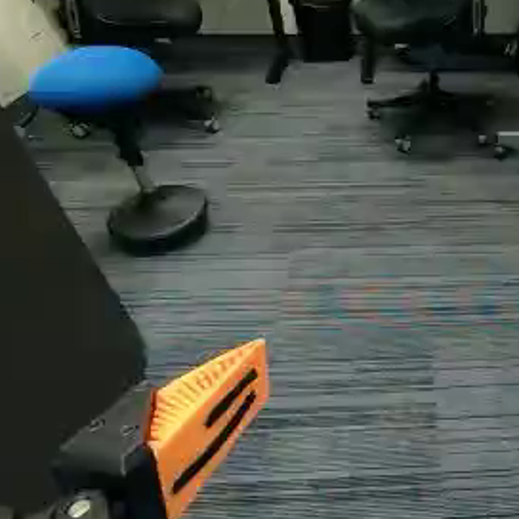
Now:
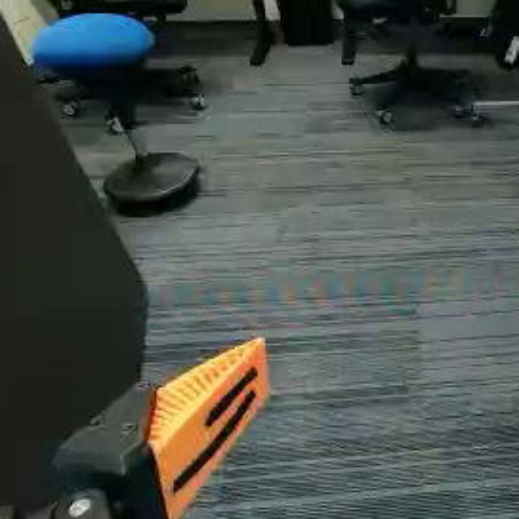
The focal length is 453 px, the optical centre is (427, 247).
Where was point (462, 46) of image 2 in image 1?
[486, 64]
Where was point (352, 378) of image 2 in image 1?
[362, 461]
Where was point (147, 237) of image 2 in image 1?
[150, 281]
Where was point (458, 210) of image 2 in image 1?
[481, 256]
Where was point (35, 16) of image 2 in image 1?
[49, 31]
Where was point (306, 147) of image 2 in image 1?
[320, 178]
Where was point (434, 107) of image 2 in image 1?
[456, 134]
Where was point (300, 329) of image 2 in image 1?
[307, 397]
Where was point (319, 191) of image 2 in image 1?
[333, 230]
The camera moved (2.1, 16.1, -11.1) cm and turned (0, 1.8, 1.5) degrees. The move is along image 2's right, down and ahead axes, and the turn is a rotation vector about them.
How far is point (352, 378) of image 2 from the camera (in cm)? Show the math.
Match in image 1: (362, 461)
Lens distortion: small
Corrected for the turn = (362, 461) rotated by (0, -1.8, -1.5) degrees = (353, 464)
Shift in y = 464 - 378 = 86 px
Pixels from centre = 464 - 247 = 217 px
Depth = (focal length * move down - pixels from centre * move ahead) / shift = (453 * 16.1 - 217 * (-11.1)) / 86 = (7293.3 - (-2408.7)) / 86 = 9702 / 86 = 112.8 cm
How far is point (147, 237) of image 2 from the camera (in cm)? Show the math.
Match in image 1: (150, 281)
Lens distortion: small
Corrected for the turn = (150, 281) rotated by (0, -1.8, -1.5) degrees = (131, 289)
Shift in y = 289 - 237 = 52 px
Pixels from centre = 289 - 247 = 42 px
Depth = (focal length * move down - pixels from centre * move ahead) / shift = (453 * 16.1 - 42 * (-11.1)) / 52 = (7293.3 - (-466.2)) / 52 = 7759.5 / 52 = 149.2 cm
